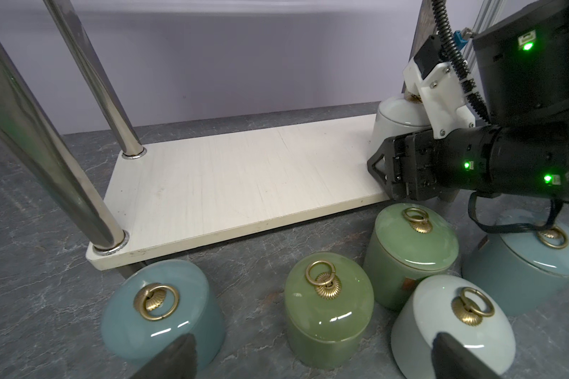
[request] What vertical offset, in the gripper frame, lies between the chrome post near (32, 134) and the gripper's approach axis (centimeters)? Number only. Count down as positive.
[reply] -5.7
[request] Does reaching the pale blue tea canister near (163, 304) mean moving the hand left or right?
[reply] left
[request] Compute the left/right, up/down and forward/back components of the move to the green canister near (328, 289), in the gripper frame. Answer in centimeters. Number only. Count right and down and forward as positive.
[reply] (1.5, 4.8, 8.0)
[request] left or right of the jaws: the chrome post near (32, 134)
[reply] left
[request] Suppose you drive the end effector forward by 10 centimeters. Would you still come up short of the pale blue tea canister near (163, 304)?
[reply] no
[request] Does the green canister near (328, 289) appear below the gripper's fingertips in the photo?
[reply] no
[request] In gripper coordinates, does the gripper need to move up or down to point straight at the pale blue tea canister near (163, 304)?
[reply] down
